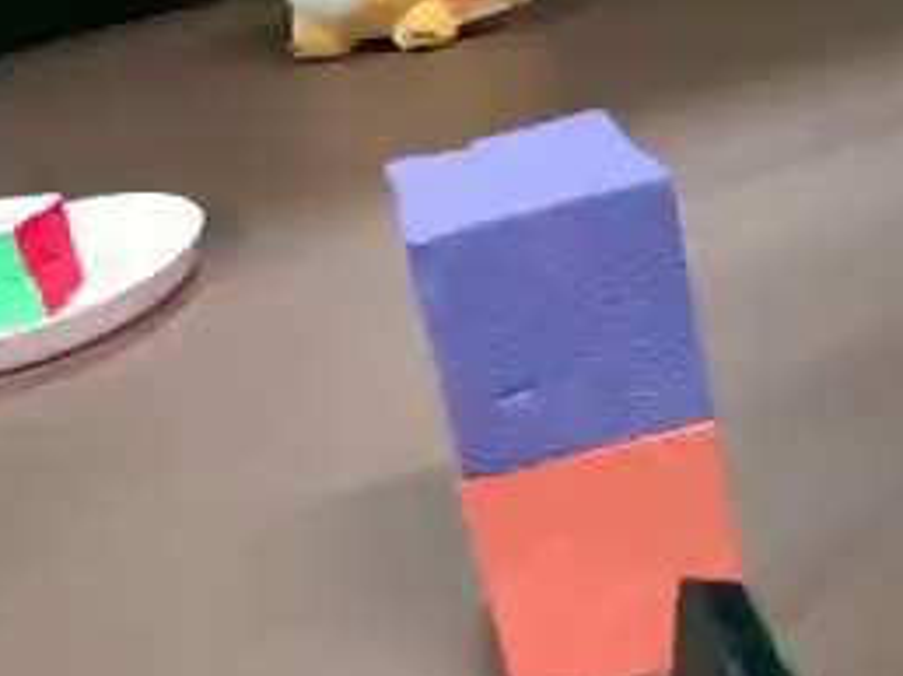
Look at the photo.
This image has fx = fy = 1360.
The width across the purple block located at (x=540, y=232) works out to 2 in.
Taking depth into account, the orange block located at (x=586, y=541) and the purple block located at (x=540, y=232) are 3 in apart.
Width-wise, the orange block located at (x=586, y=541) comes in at 2 in.
